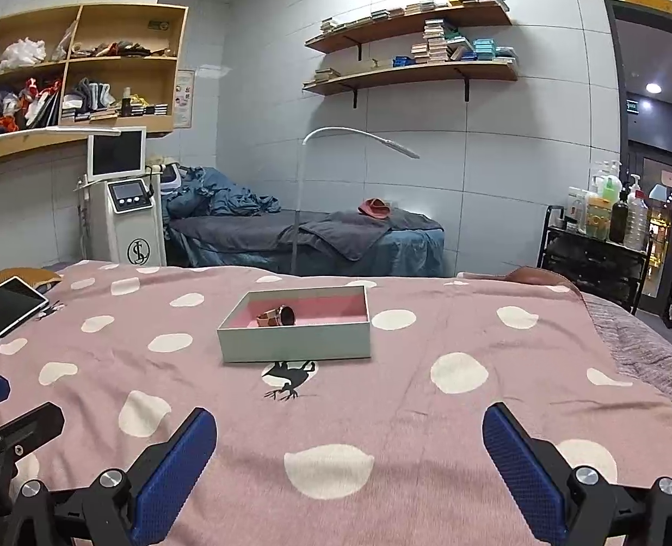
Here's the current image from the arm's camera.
**Question:** Which is closest to the camera between pixel 286,476 and pixel 574,249?
**Answer:** pixel 286,476

**Question:** So how far away from us is pixel 128,408 in this picture in millimetres?
**Answer:** approx. 282 mm

**Question:** Quick one: depth of pixel 518,143 in millimetres?
**Answer:** approx. 1249 mm

**Question:** how far is it pixel 286,476 to pixel 485,178
In millimetres, please.
**Answer:** approx. 1508 mm

**Question:** Pixel 491,164 — depth in millimetres?
**Answer:** approx. 1361 mm

**Question:** whats closer to the camera pixel 485,178 or pixel 424,420
**Answer:** pixel 424,420

**Question:** How far from pixel 128,408 is pixel 491,164 in millimetres?
**Answer:** approx. 1561 mm

